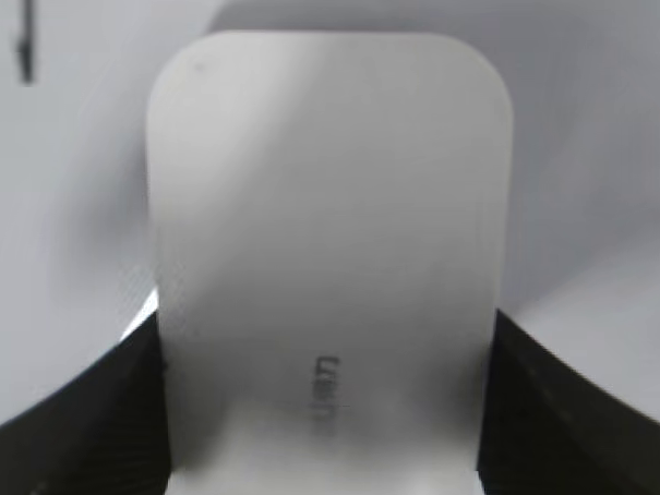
Depth reading at the eraser at [325, 224] (centimeters)?

8.9 centimetres

Quick check: how far is the spot at [640, 471] from the eraser at [325, 224] (centimeters)?

5.4 centimetres

Tell me the distance from the camera to the spot at [282, 302]. Report lengths in centimeters.

9.3 centimetres

Find the distance between the spot at [288, 462] and the camera. Report lengths in centimeters.

10.2 centimetres

Distance of the spot at [388, 161] from the lens (centimeters)?

8.6 centimetres

